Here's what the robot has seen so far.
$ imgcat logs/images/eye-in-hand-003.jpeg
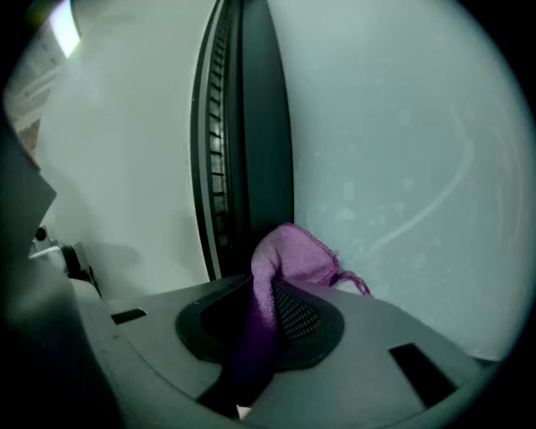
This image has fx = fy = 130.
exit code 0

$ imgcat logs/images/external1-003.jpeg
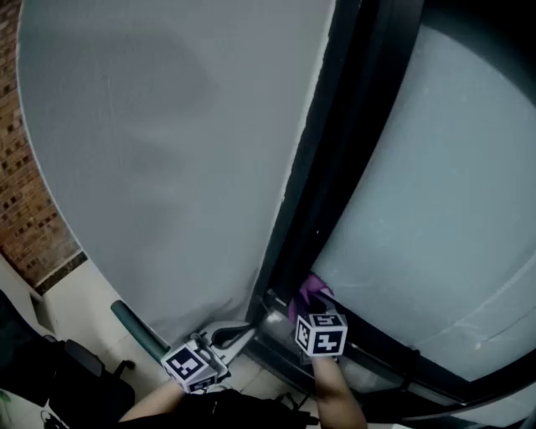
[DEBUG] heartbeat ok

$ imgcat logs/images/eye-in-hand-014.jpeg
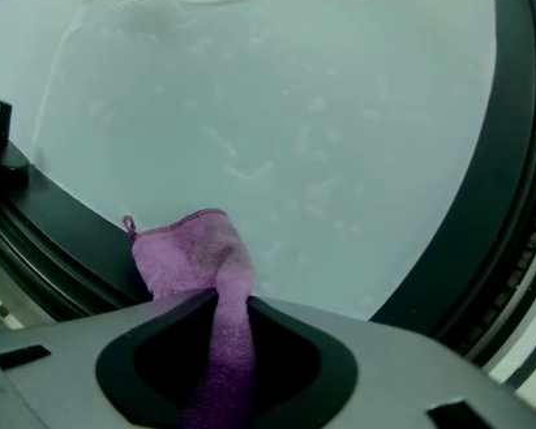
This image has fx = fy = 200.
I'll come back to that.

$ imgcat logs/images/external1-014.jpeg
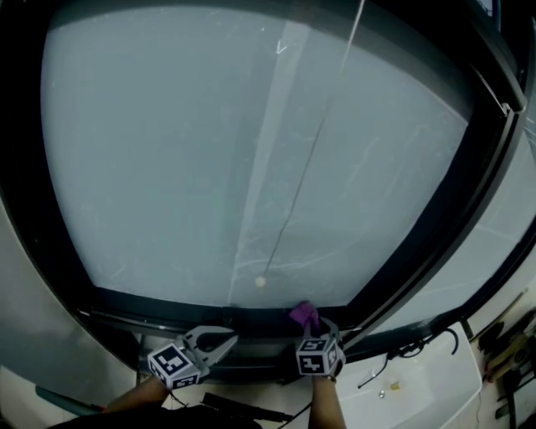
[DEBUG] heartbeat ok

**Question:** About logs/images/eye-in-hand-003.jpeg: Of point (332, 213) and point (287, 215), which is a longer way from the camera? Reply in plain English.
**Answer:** Of point (332, 213) and point (287, 215), the camera is farther from point (287, 215).

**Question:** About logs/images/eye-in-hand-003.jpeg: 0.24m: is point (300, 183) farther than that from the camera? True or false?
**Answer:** False.

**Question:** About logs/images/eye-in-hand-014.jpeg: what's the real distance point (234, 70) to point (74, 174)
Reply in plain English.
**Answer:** Point (234, 70) and point (74, 174) sit about 0.162m from each other.

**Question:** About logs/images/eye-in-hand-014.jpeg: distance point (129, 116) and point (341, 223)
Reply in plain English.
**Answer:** From point (129, 116) to point (341, 223) it is 0.181m.

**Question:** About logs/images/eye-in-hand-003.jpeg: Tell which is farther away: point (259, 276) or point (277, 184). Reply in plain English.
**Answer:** When point (259, 276) and point (277, 184) are compared by camera distance, the farther is point (277, 184).

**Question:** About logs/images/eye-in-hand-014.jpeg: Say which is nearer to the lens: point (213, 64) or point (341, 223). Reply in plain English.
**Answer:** Checking point (213, 64) against point (341, 223), the one with less depth is point (213, 64).

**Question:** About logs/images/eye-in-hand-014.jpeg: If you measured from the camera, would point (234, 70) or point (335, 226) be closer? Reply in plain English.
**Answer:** Comparing point (234, 70) with point (335, 226), the nearer to the camera is point (234, 70).

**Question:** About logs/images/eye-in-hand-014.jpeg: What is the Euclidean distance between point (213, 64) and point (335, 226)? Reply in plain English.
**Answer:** Going straight from point (213, 64) to point (335, 226) covers 0.148m.

